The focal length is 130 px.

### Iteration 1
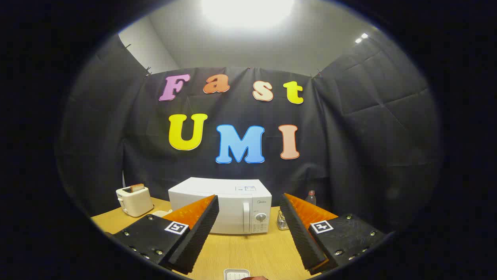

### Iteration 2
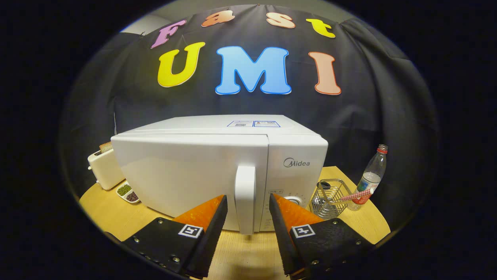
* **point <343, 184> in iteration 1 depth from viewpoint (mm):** 613
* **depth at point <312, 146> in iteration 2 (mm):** 122
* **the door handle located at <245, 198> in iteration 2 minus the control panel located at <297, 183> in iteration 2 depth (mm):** -23
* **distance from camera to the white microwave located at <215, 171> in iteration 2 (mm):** 138
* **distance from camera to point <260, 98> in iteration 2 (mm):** 556
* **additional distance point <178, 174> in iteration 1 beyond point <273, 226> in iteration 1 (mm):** 324
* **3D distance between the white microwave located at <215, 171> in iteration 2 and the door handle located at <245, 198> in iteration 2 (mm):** 47
